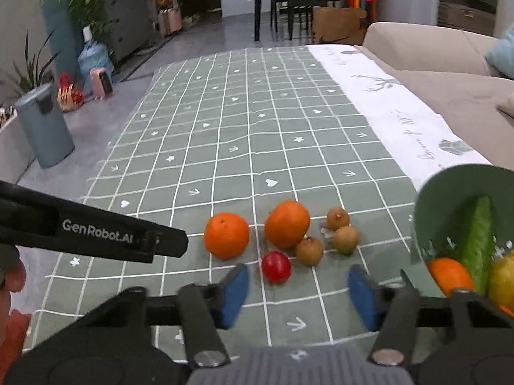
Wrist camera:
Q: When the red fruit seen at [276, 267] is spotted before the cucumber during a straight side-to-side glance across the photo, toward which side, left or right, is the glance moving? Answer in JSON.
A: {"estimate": "right"}
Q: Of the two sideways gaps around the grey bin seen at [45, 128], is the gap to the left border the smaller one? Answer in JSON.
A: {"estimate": "yes"}
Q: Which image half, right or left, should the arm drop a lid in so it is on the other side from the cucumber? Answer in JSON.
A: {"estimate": "left"}
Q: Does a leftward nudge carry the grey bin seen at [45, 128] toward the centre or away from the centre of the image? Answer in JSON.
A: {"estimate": "away from the centre"}
